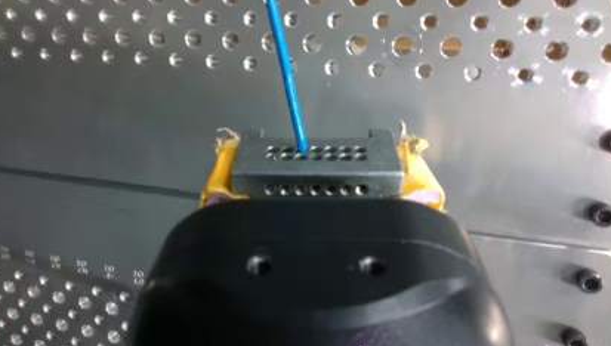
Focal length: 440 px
(1) How far from the camera would you say the grey connector at x=315, y=161 is in metres? Just the number.
Solution: 0.110
(2) Compared with pixel x=425, y=11, is pixel x=200, y=92 farther from the camera?
Solution: yep
(3) how far away is the perforated table at x=101, y=129 from the camera in this shot
(Unit: metres) Just the number.
Solution: 0.244
(4) Checking: how far is pixel x=559, y=45 from my camera right now in metres? Just the number.
Solution: 0.177
(5) Camera-to-pixel x=453, y=19 range in metres? Just the number.
Solution: 0.185
(6) which of pixel x=465, y=209 and pixel x=98, y=200 does the camera see from farther away
Solution: pixel x=98, y=200
(7) Camera-to-pixel x=496, y=108 range in metres? Just the number.
Solution: 0.188
